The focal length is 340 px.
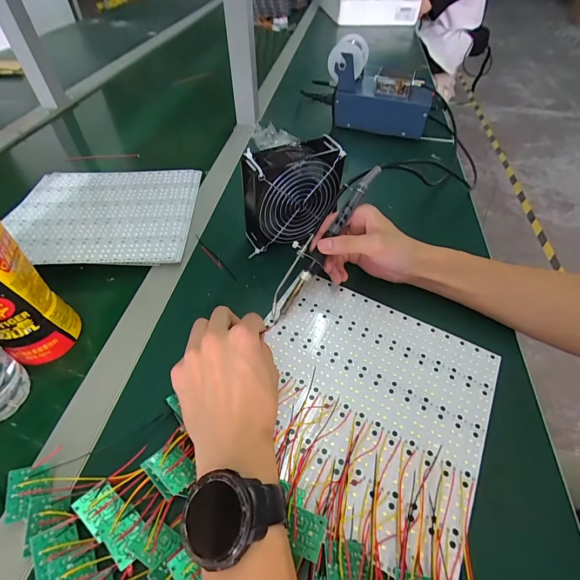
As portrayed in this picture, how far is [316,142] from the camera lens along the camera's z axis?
1.333 ft

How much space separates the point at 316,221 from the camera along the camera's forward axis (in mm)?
450

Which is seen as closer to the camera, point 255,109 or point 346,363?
point 346,363

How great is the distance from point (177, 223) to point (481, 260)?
388 millimetres

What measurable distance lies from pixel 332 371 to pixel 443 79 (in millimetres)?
2404

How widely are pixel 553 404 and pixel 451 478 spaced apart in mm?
1151

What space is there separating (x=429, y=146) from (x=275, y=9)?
41.06 inches

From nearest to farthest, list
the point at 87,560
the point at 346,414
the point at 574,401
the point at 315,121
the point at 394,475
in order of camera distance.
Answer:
the point at 87,560
the point at 394,475
the point at 346,414
the point at 315,121
the point at 574,401

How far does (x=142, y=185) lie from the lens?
21.05 inches

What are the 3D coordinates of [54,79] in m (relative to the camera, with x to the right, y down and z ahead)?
(-0.495, -0.443, 0.705)

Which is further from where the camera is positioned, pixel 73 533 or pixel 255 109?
pixel 255 109

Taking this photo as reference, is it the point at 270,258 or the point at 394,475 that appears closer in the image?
the point at 394,475

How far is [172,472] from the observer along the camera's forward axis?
0.831ft

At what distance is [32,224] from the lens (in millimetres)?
457

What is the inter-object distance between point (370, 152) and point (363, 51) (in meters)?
0.178

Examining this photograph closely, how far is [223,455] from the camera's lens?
0.767 feet

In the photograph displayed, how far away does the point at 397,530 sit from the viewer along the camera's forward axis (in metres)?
0.255

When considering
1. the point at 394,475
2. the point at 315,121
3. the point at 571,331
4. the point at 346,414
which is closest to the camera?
the point at 394,475

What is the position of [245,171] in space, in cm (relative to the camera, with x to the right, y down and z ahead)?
(-5.1, -13.6, 38.6)

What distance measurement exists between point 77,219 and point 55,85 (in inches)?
18.29

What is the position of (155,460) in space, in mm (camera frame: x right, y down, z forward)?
(-103, 130, 256)

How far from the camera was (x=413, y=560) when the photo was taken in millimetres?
243

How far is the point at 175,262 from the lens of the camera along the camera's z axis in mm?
418
